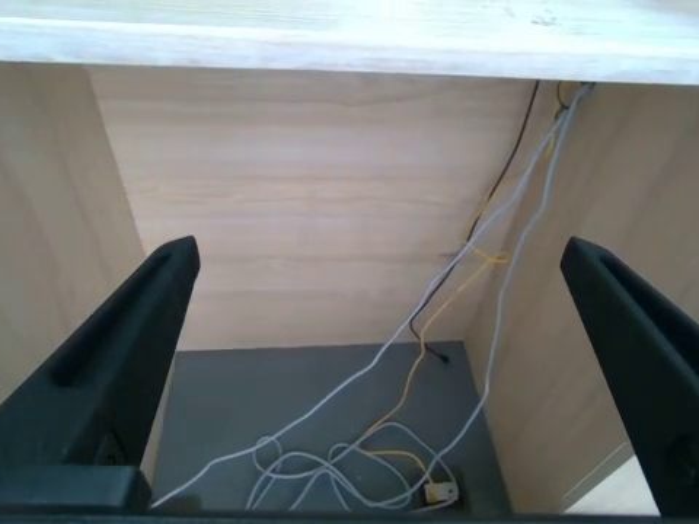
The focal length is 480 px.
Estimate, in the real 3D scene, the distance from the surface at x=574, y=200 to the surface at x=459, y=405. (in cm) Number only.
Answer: 55.8
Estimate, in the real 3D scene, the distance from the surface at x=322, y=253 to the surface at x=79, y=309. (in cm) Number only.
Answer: 45.0
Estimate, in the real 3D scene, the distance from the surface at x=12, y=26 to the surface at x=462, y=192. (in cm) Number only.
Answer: 74.1
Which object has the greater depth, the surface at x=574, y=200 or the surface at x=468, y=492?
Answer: surface at x=468, y=492
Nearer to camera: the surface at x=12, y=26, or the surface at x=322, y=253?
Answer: surface at x=12, y=26
